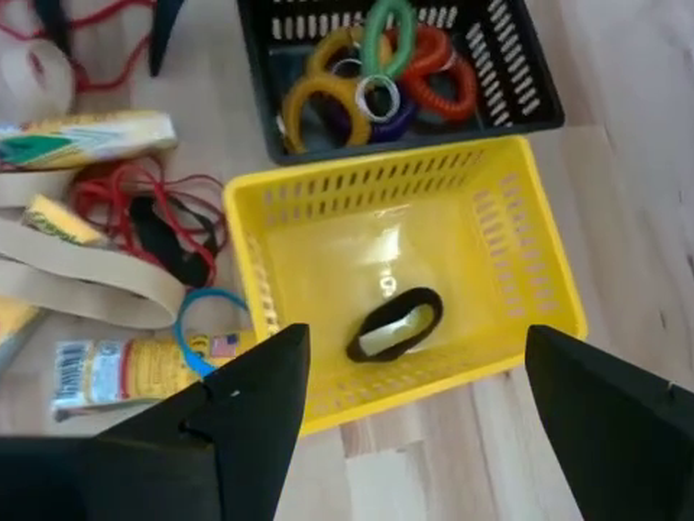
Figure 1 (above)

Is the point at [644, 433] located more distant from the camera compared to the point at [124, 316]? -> no
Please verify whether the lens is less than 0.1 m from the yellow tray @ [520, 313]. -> no
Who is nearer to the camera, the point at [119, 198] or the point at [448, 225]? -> the point at [119, 198]
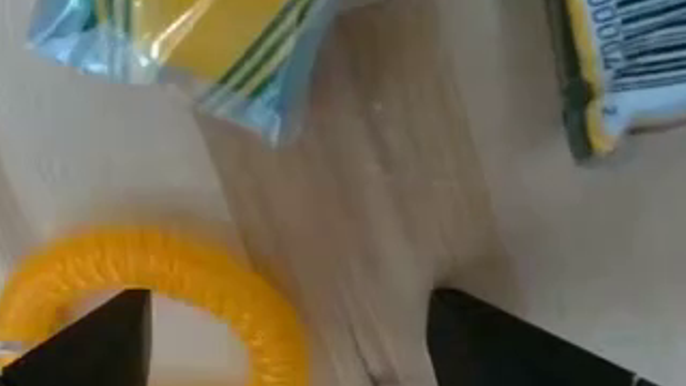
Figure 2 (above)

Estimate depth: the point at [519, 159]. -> about 0.096 m
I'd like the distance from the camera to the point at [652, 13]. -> about 0.072 m
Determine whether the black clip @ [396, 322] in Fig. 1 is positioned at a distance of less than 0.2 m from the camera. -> no
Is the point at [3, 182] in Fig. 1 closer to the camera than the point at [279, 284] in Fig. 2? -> no
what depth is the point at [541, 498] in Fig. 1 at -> about 0.259 m
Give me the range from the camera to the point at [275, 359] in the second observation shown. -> about 0.105 m
